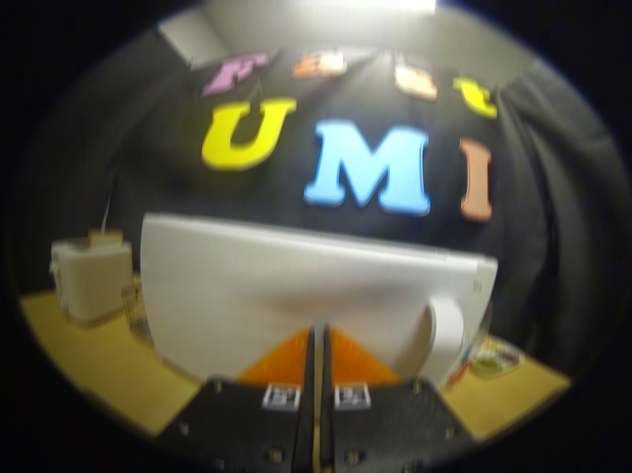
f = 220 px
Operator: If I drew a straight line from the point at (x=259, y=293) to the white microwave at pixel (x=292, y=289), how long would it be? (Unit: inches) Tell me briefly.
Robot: About 1.0 inches.
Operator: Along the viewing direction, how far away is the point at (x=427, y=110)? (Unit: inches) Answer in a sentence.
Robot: It's about 21.5 inches away.
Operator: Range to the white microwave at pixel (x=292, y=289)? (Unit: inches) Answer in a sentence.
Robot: That's 5.8 inches.
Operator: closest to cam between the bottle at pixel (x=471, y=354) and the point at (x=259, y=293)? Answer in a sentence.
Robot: It's the point at (x=259, y=293).
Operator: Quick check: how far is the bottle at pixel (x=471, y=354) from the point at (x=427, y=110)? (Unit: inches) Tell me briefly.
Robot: Estimated: 31.3 inches.
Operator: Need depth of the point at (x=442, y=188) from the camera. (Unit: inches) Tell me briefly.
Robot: Around 20.6 inches.
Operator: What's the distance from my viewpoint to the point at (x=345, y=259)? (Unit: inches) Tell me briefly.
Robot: Approximately 5.6 inches.
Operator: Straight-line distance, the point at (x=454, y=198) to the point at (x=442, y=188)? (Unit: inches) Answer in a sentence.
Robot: I get 2.0 inches.
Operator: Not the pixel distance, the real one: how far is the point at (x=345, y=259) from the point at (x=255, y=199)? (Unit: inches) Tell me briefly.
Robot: 18.9 inches or so.
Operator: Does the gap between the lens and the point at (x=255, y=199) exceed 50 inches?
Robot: Nope.
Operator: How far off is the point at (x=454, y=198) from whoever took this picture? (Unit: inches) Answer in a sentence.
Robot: It's 20.5 inches away.
